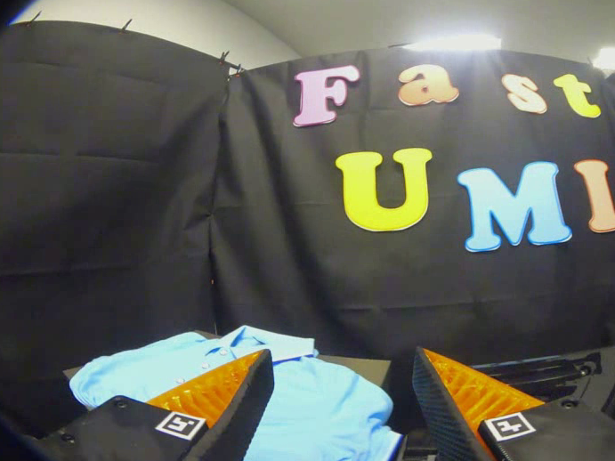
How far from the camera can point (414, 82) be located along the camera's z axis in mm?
924

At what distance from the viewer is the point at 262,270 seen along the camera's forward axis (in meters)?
1.04

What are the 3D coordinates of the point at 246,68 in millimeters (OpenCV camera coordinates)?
(-395, -1067, 1415)

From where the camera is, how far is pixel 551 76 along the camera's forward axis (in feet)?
2.27

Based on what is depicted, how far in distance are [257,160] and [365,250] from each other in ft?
1.85

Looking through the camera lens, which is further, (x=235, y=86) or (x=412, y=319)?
(x=235, y=86)

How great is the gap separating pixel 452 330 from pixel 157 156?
1182 mm

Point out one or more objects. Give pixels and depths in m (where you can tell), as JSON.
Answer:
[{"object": "dark ridged panel", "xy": [550, 373]}, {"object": "light blue polo shirt", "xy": [308, 413], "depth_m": 0.215}, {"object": "dark tabletop", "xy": [361, 368]}]

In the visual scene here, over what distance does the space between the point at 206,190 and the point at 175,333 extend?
61.5 cm

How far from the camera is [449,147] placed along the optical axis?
0.86 meters

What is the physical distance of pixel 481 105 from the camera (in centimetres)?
81.1

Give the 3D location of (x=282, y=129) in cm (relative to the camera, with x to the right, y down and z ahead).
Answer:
(-10.8, -44.9, 107.5)

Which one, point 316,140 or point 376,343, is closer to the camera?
point 376,343

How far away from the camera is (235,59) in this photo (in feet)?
4.38

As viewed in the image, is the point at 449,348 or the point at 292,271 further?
the point at 292,271

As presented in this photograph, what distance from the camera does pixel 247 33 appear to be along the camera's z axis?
4.740 feet

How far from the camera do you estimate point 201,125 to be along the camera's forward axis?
1.05 meters

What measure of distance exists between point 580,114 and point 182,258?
1.63m
